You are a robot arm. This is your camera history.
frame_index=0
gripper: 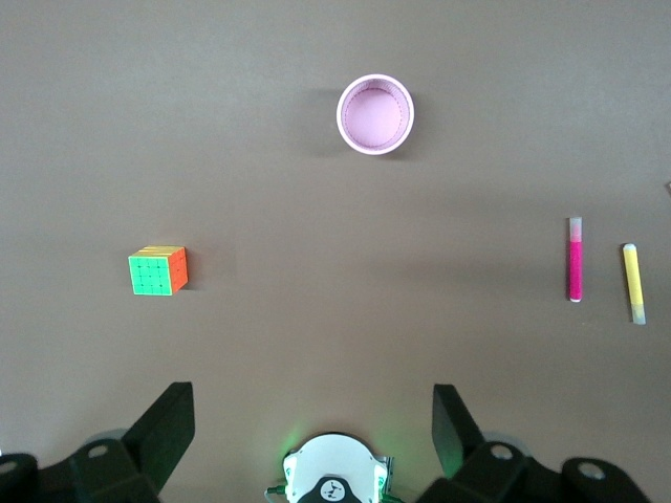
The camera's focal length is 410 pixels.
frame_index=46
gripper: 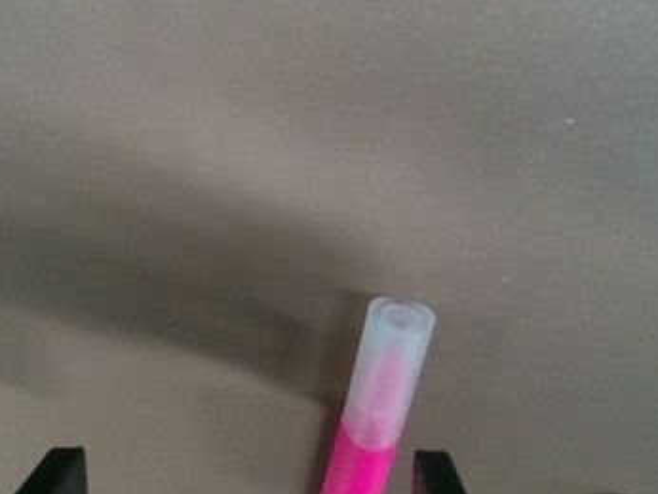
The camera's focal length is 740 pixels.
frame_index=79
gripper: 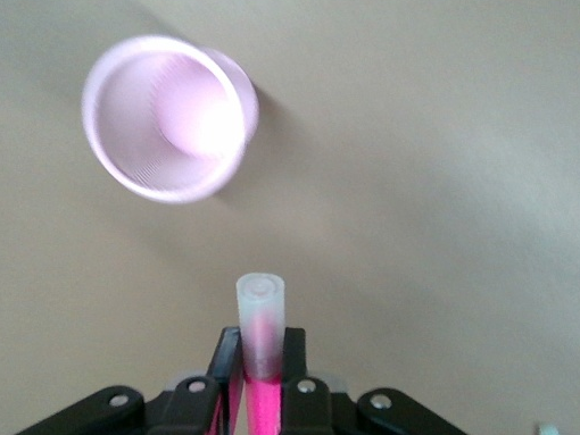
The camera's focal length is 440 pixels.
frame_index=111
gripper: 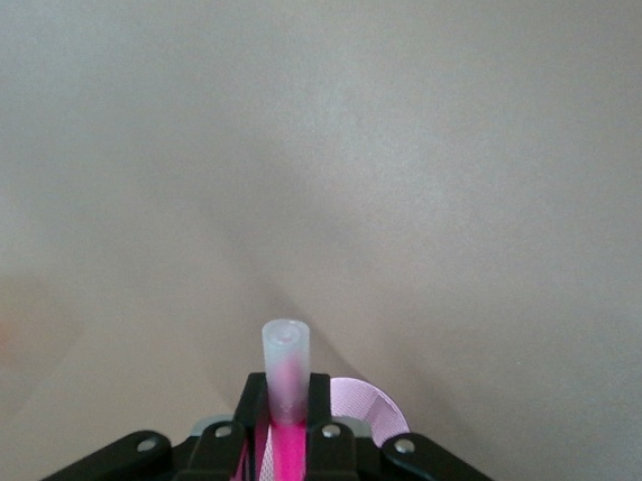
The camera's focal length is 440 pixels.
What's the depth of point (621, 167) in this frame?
About 232mm.
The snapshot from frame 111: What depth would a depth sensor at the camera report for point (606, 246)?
About 232mm.
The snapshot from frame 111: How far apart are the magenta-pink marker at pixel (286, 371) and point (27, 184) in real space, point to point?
About 351mm.
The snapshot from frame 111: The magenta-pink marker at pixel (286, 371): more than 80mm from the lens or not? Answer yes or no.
Yes.
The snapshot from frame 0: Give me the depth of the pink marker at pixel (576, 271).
About 599mm.
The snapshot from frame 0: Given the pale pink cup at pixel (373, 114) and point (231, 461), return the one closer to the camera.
The pale pink cup at pixel (373, 114).
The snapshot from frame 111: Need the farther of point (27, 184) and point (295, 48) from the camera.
Point (27, 184).
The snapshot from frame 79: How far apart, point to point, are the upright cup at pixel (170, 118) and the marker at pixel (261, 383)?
About 227mm.
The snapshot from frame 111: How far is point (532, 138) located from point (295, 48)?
About 161mm.
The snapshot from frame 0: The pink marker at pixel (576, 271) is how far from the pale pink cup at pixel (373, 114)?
About 376mm.
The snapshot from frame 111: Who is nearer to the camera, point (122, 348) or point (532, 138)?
Point (532, 138).
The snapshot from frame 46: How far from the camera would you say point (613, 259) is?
About 163mm.
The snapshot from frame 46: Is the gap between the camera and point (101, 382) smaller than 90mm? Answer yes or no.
No.
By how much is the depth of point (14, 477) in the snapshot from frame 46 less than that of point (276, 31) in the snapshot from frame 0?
336mm.
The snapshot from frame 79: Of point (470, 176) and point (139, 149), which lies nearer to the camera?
Point (139, 149).
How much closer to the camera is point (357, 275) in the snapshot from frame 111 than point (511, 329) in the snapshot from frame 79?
104mm.
